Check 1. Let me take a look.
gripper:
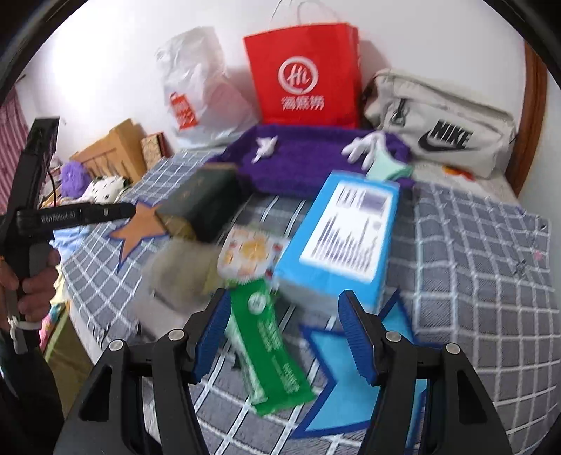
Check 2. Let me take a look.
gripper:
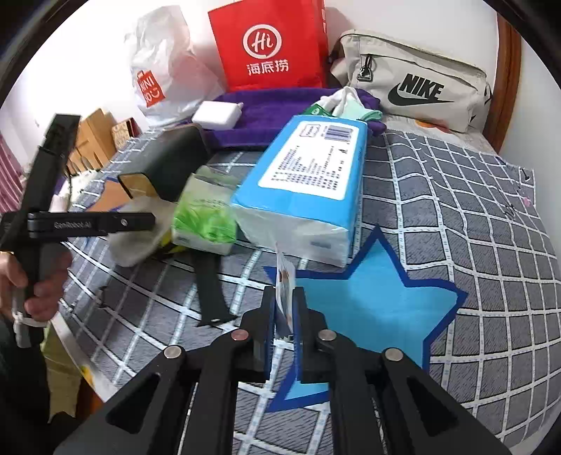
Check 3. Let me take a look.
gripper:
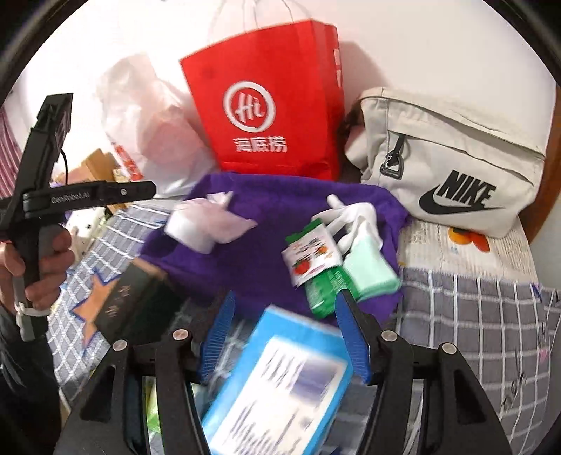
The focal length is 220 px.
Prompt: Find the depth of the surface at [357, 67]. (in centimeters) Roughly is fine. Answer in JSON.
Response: {"answer_cm": 26}

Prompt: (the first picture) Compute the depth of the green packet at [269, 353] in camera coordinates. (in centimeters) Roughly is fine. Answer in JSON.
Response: {"answer_cm": 17}

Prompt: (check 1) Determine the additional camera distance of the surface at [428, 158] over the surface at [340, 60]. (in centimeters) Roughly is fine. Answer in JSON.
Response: {"answer_cm": 5}

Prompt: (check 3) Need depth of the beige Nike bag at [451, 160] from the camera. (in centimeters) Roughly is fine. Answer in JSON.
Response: {"answer_cm": 20}

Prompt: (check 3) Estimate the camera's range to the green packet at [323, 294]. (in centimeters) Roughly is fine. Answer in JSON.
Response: {"answer_cm": 22}

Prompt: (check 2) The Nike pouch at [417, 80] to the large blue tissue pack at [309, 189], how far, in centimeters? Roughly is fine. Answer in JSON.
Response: {"answer_cm": 37}

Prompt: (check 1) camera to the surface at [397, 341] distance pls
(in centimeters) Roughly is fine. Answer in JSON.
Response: {"answer_cm": 7}

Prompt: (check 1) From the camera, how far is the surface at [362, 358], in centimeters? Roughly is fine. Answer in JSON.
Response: {"answer_cm": 7}

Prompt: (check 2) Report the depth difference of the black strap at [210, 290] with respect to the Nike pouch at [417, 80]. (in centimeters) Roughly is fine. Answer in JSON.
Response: {"answer_cm": -10}

